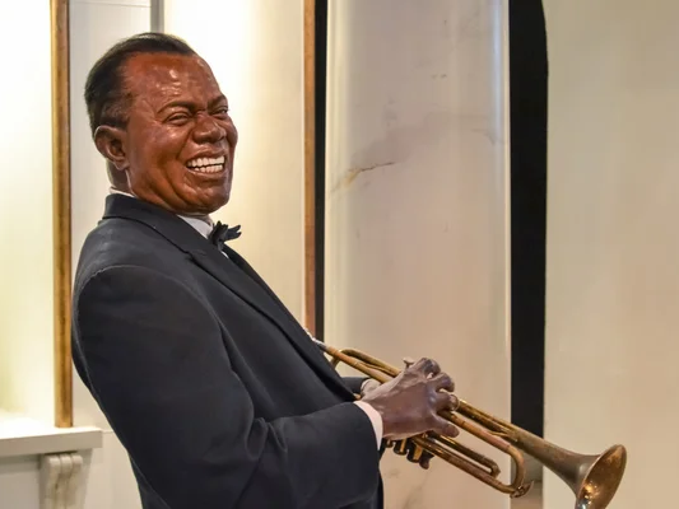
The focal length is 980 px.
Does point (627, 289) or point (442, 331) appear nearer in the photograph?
point (442, 331)

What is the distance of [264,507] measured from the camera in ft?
3.89

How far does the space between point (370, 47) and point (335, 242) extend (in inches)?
17.3

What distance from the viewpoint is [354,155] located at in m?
2.17

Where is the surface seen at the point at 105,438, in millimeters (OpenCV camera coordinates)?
(-697, 547, 2901)

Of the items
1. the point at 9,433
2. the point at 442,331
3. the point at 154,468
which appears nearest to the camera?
the point at 154,468

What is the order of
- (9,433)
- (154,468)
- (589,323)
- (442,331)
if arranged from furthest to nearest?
(589,323), (9,433), (442,331), (154,468)

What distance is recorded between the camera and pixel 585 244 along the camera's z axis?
11.2 ft

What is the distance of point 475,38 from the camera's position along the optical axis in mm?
2156

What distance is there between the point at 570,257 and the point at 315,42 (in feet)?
3.86

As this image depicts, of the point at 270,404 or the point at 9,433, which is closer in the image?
the point at 270,404

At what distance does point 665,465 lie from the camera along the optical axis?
3143 mm

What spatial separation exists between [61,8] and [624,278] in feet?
6.52

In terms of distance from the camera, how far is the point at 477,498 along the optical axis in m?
2.13

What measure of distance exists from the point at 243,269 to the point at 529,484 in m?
0.59

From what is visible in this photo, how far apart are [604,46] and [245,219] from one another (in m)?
1.35

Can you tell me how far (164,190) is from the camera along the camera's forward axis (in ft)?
4.53

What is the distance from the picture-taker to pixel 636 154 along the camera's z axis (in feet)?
10.6

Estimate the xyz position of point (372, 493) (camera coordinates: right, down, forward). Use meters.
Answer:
(0.05, 0.33, 1.34)

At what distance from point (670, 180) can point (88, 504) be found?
207 centimetres

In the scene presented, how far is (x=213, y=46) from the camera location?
3.17 metres

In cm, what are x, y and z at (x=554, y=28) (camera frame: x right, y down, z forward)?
(77, -81, 348)

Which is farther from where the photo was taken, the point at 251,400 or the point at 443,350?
the point at 443,350
